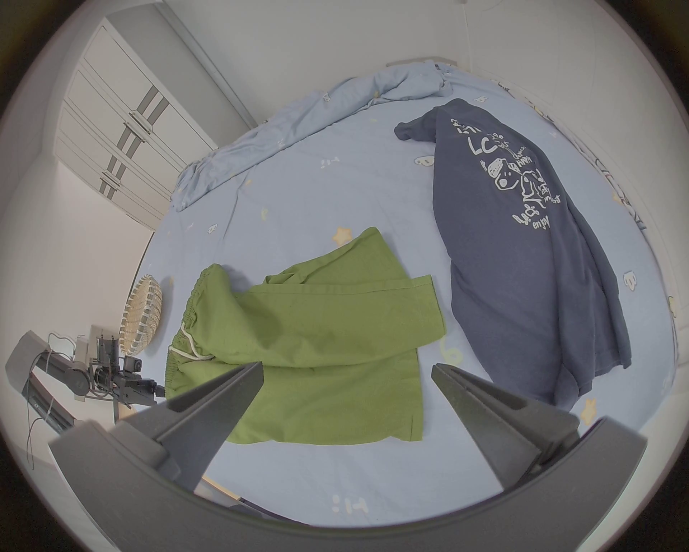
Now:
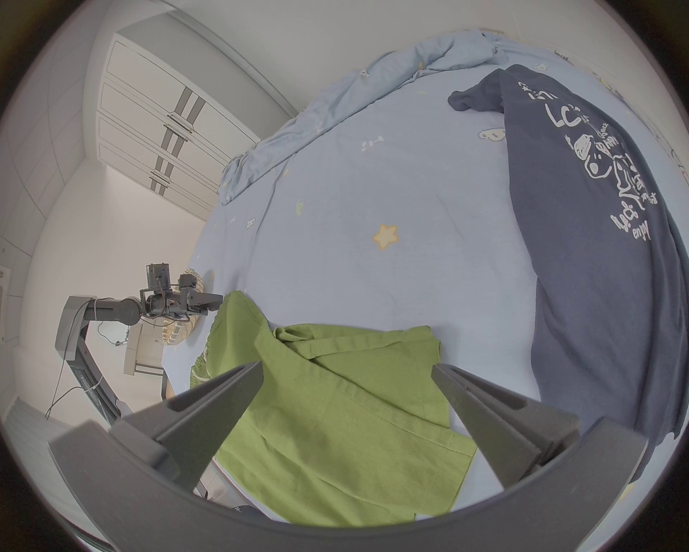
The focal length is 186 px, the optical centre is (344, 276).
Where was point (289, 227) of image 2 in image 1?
[255, 231]
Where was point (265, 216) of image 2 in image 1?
[229, 222]
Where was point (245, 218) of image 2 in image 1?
[206, 224]
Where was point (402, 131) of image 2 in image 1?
[355, 154]
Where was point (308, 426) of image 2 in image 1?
[290, 394]
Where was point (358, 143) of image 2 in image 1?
[317, 161]
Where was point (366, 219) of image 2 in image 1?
[325, 224]
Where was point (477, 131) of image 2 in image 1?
[413, 157]
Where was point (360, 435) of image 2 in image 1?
[336, 389]
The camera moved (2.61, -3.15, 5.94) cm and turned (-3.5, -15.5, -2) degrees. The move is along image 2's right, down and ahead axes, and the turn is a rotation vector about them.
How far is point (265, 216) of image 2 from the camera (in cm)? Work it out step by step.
Same point in image 1: (229, 222)
Lens distortion: too large to triangulate
Depth by eye ≈ 45.6 cm
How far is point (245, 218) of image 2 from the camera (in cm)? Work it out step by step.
Same point in image 1: (206, 224)
Lens distortion: too large to triangulate
Depth by eye ≈ 55.6 cm
